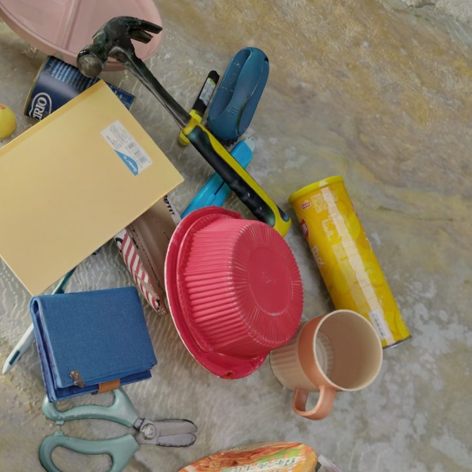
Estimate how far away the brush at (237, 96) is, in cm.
76.1
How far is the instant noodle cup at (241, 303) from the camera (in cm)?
64.7
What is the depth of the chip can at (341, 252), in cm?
73.3
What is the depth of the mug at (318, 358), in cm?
66.4
